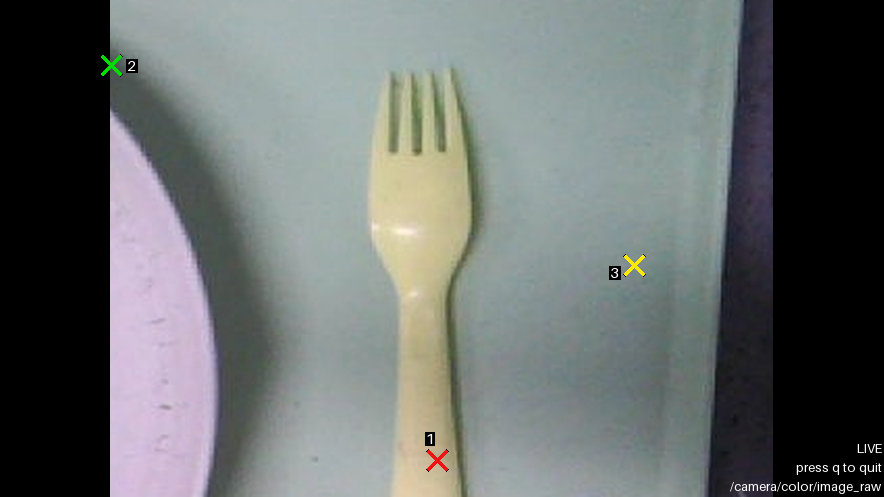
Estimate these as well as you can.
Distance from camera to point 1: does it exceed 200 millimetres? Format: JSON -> {"value": true}
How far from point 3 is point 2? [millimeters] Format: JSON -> {"value_mm": 146}
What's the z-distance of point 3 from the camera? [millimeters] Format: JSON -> {"value_mm": 262}
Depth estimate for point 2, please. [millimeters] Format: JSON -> {"value_mm": 271}
